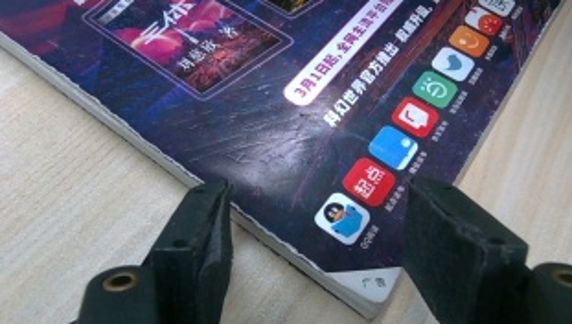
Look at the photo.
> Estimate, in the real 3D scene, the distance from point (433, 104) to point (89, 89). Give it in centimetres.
About 11 cm
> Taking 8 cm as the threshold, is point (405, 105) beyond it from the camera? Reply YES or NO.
YES
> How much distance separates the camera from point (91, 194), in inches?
About 5 in
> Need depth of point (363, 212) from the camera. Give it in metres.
About 0.11 m
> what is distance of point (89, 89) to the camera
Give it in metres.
About 0.13 m
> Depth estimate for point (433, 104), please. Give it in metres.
About 0.13 m
